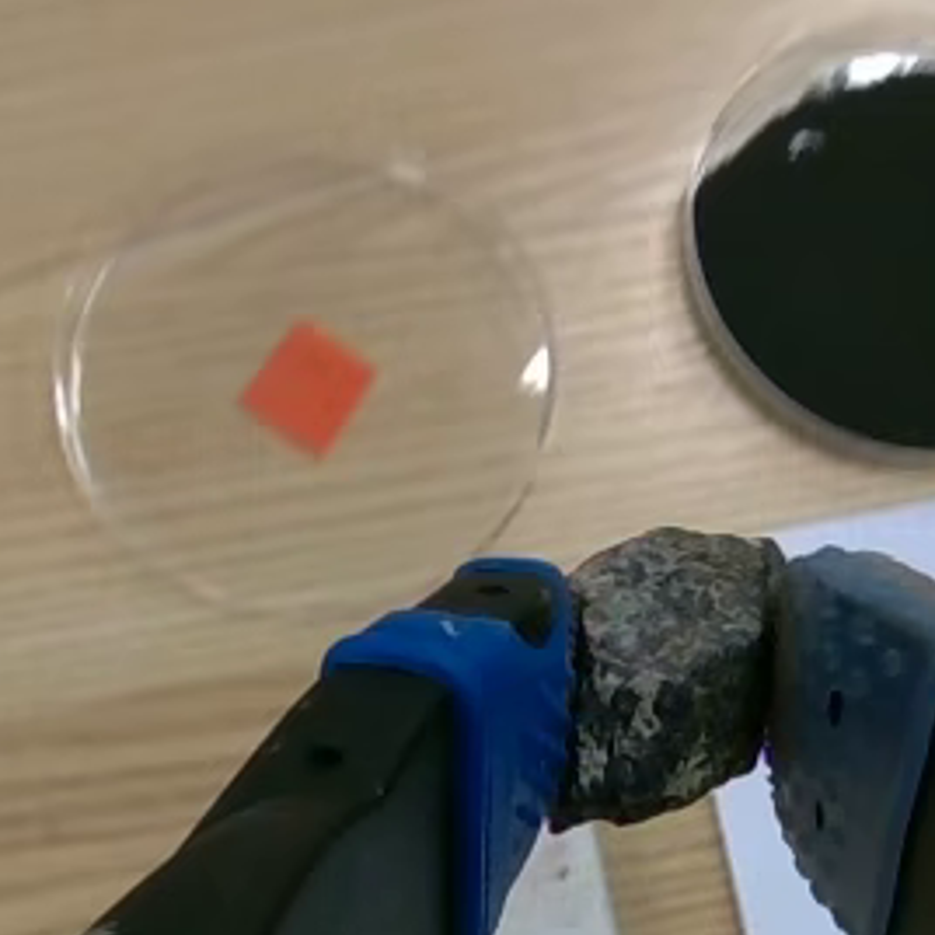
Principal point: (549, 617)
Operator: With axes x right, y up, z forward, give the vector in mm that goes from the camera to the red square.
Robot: (-44, 43, 252)
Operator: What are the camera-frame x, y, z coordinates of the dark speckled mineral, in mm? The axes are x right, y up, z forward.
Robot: (12, -5, 136)
